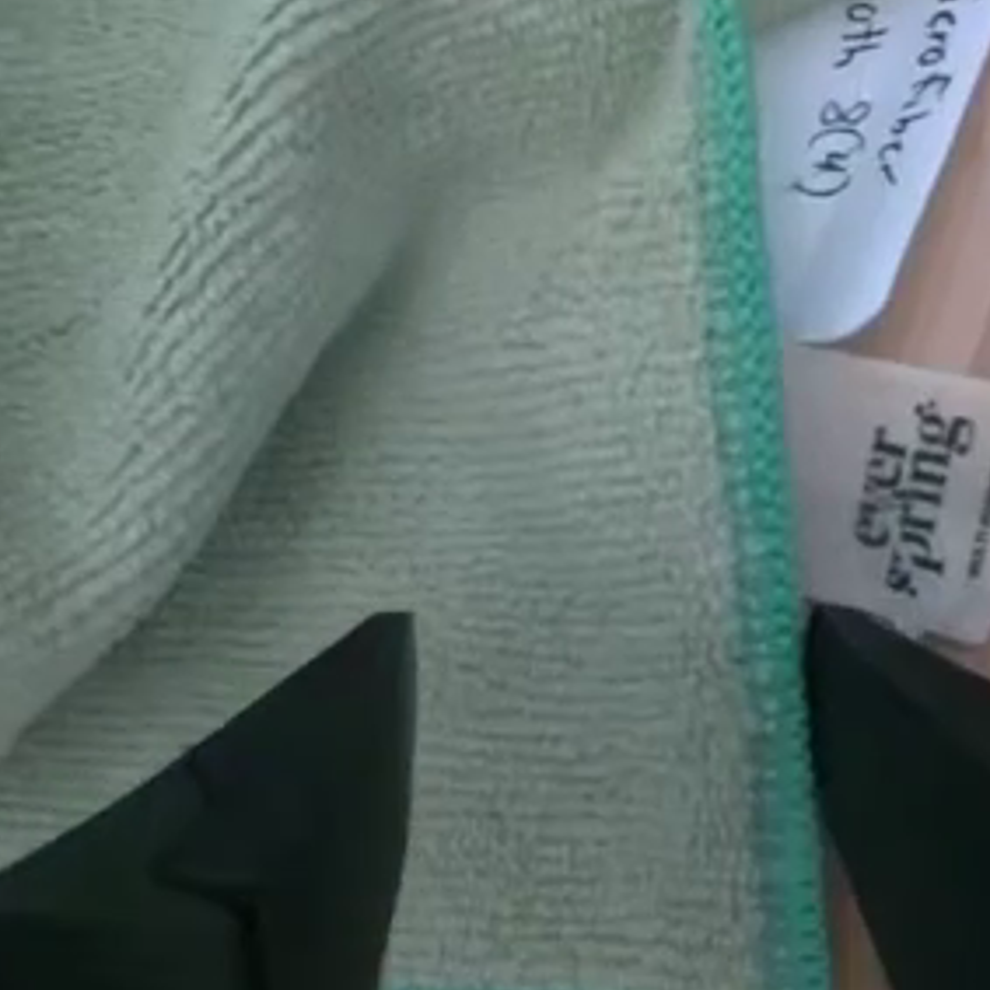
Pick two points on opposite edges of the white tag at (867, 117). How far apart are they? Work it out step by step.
Physical size ≈ 2.0 cm
Edges: (758, 72), (945, 149)
Size in pixels = √((945 − 758)² + (149 − 72)²) = 202 px
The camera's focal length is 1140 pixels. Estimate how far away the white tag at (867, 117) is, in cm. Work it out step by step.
Distance = focal length × physical size / size in pixels = 1140 × 2.0 / 202 = 11.3 cm
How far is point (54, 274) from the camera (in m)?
0.119
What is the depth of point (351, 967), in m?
0.080
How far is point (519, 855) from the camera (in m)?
0.106
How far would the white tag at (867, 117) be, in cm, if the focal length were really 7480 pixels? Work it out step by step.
Distance = focal length × physical size / size in pixels = 7480 × 2.0 / 202 = 74.1 cm
